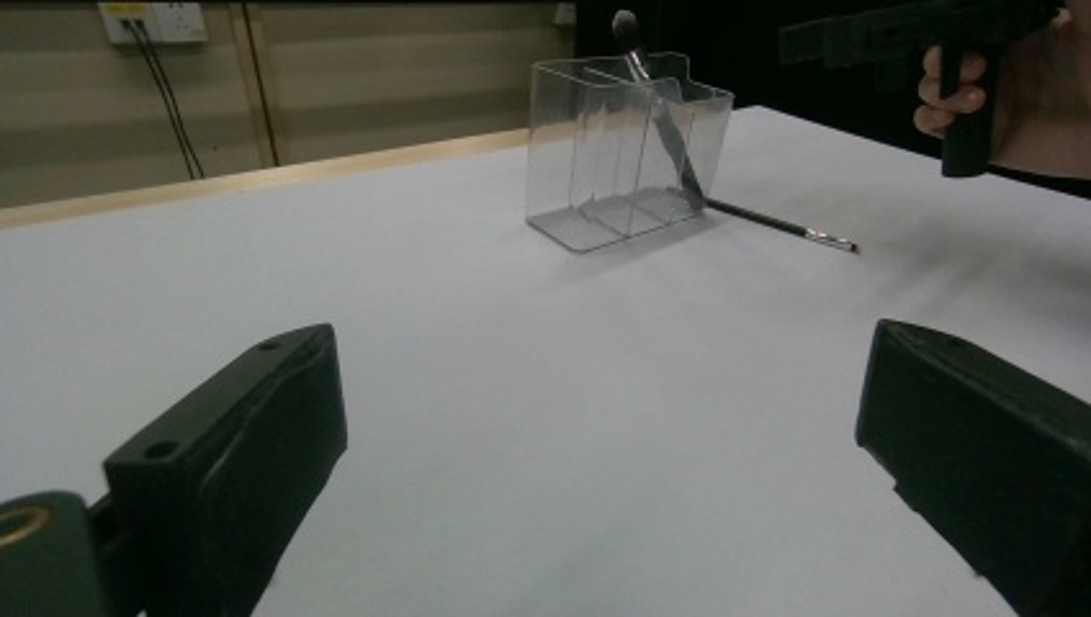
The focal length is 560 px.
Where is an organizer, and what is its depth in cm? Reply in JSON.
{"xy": [626, 134], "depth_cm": 31.4}
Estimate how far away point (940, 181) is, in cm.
50.7
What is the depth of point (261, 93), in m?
1.304
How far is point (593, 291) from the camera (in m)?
0.308
